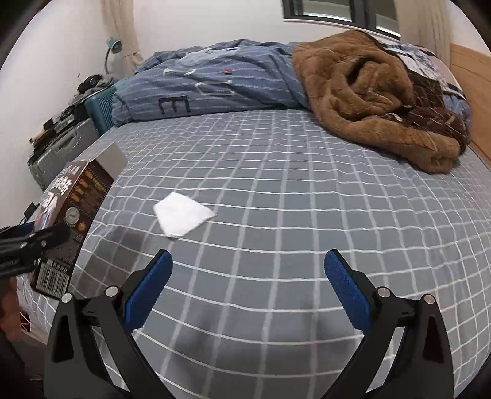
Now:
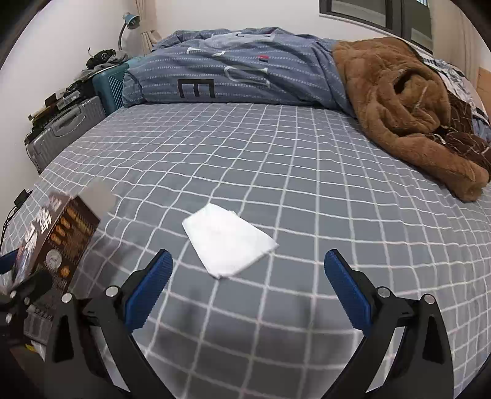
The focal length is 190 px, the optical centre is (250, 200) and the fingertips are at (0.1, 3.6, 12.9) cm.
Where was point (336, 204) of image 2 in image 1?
[272, 184]
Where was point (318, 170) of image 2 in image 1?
[264, 161]
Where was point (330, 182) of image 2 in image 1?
[271, 168]
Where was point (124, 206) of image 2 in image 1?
[115, 202]
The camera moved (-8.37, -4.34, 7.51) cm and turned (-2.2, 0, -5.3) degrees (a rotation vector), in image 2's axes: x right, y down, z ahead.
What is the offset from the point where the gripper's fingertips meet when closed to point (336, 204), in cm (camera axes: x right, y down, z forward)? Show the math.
In image 1: (272, 184)
Lens distortion: too large to triangulate
Estimated depth ≈ 25.6 cm
Right of the camera ≈ 12.6 cm
Down from the camera ≈ 0.7 cm
From the fingertips = (right, down, depth) - fingertips = (12.6, 0.7, 25.6) - (0.1, 3.6, 12.9) = (12.5, -2.9, 12.7) cm
Between the fingers? no
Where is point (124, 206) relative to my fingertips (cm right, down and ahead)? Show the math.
In image 1: (115, 202)
Lens distortion: too large to triangulate
Estimated depth ≈ 25.3 cm
Right of the camera ≈ -20.1 cm
Down from the camera ≈ 1.1 cm
From the fingertips = (right, down, depth) - fingertips = (-20.1, 1.1, 25.3) - (0.1, 3.6, 12.9) = (-20.2, -2.5, 12.4) cm
Between the fingers? no
